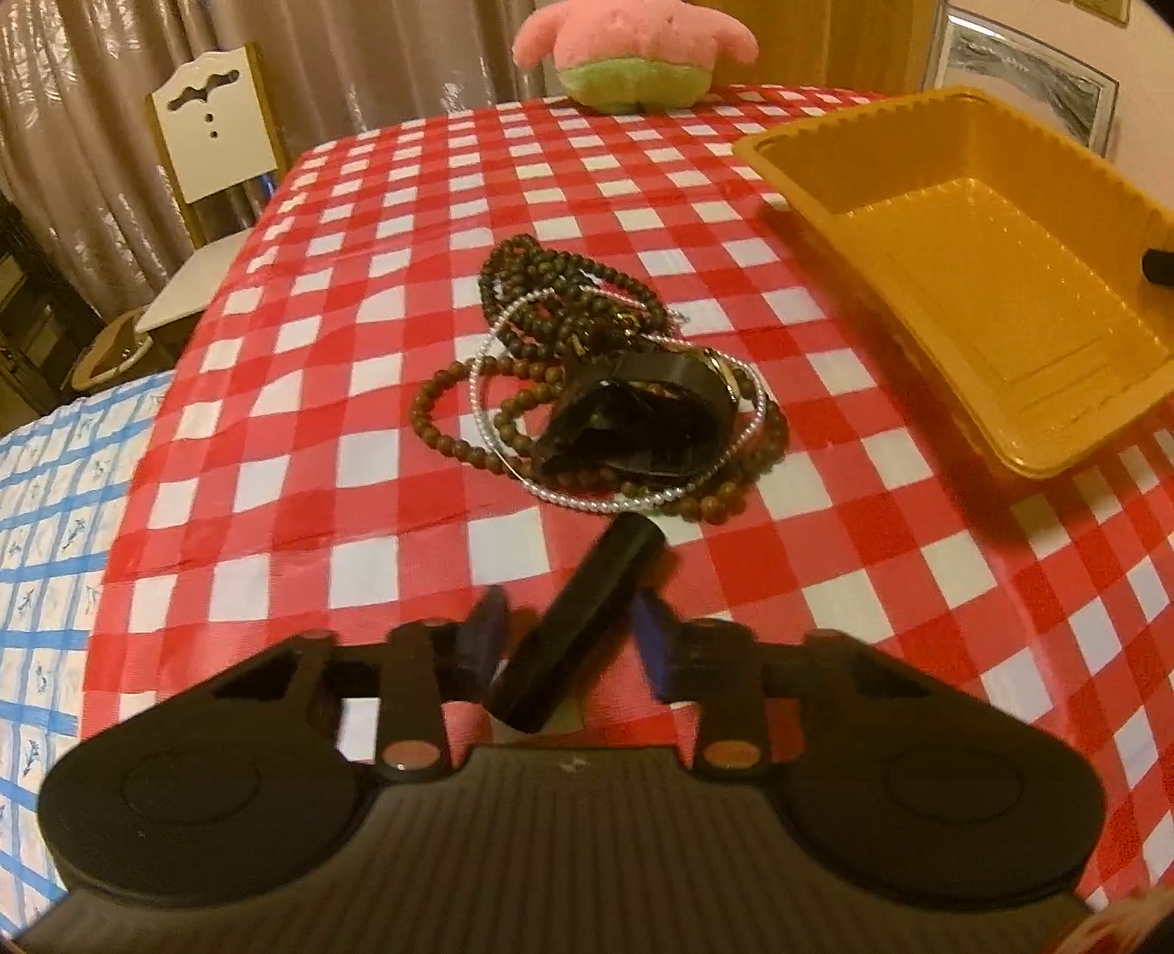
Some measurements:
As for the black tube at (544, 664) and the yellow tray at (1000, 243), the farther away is the yellow tray.
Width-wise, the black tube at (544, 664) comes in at 0.7 inches.
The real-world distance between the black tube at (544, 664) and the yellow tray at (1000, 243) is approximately 13.4 inches.
